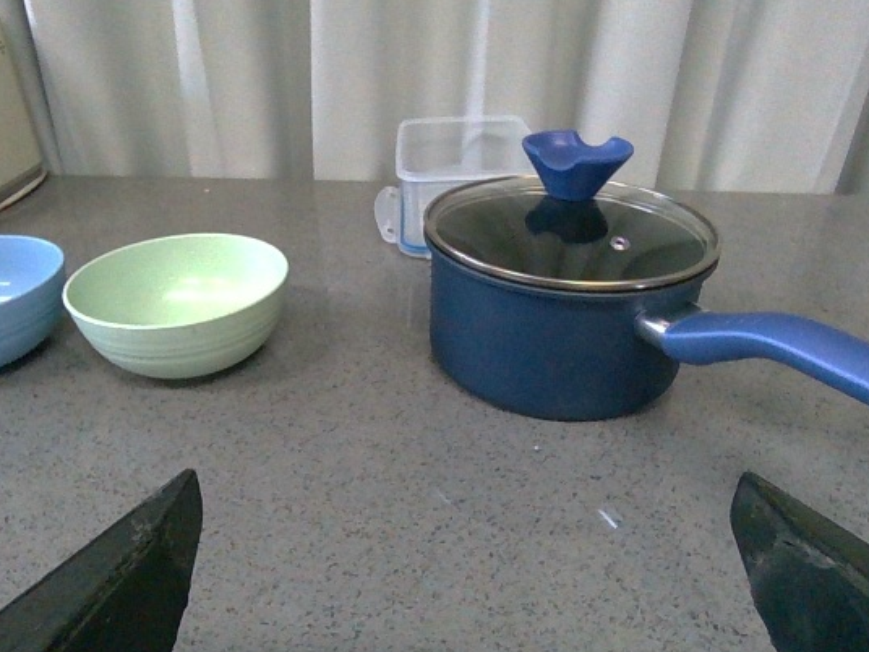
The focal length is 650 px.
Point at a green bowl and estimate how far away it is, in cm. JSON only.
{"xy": [171, 307], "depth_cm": 44.6}
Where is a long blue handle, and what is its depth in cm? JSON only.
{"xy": [866, 372], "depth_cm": 23.9}
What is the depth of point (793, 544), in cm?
8.6
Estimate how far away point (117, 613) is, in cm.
7.5
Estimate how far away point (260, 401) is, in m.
0.381
